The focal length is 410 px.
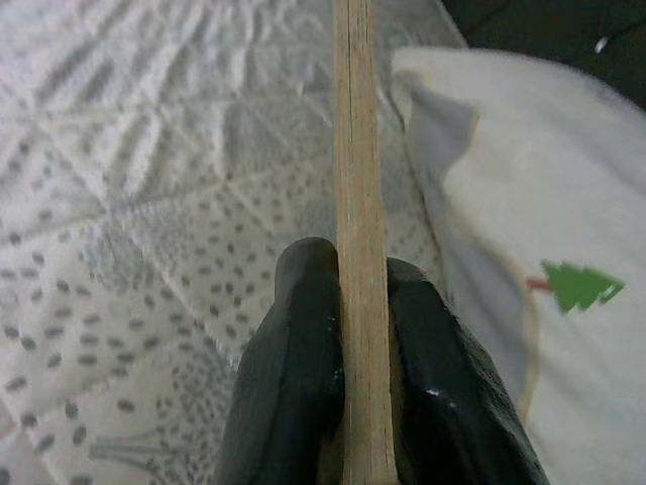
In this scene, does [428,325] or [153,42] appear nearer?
[428,325]

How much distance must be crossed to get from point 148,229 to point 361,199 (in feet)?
0.808

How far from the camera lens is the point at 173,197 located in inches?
12.50

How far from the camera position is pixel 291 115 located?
18.35 inches

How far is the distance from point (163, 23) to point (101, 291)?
356 millimetres

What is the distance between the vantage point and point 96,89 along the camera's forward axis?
35.5 centimetres

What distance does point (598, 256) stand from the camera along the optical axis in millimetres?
289

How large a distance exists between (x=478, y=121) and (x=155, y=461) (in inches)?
15.32

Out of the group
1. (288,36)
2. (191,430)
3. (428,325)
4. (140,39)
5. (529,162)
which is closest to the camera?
(428,325)

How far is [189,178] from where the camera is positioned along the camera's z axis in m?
0.338

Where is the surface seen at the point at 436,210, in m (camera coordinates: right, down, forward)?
(0.116, -0.030, 0.416)

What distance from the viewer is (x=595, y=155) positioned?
1.115 feet

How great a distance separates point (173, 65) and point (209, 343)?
0.308 m

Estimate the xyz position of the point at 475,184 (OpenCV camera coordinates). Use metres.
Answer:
(0.139, -0.051, 0.369)

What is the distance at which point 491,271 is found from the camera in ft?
1.053

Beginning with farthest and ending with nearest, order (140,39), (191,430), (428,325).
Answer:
(140,39) > (191,430) > (428,325)

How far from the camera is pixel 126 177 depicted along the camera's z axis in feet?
1.020

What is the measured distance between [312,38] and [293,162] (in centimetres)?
31.1

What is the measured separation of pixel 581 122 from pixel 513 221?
0.136 m

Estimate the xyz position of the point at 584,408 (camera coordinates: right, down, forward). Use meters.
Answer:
(0.157, 0.100, 0.243)

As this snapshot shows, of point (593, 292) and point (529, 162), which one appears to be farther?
point (529, 162)

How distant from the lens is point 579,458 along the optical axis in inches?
9.26

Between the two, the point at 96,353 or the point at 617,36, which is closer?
the point at 96,353
